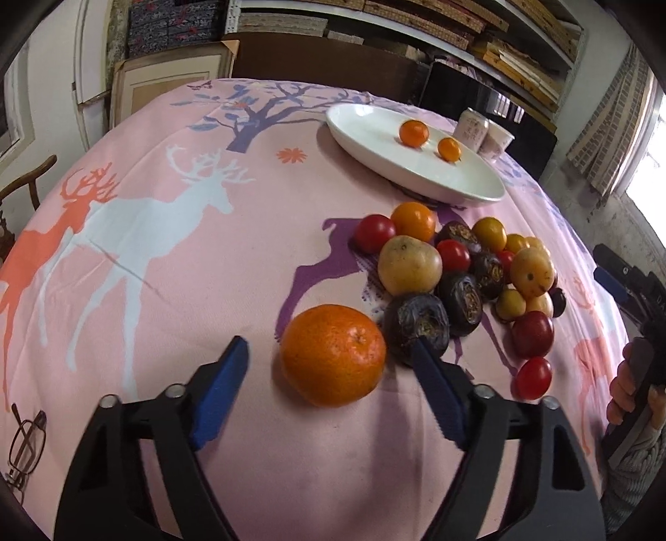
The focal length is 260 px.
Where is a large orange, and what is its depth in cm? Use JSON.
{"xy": [331, 348], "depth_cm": 9.4}
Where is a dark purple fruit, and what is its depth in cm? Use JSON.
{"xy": [486, 269], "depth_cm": 16.9}
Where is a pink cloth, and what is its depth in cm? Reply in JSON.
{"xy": [207, 222], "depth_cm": 16.7}
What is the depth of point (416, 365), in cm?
10.8
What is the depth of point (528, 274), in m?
0.155
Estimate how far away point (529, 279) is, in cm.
15.5
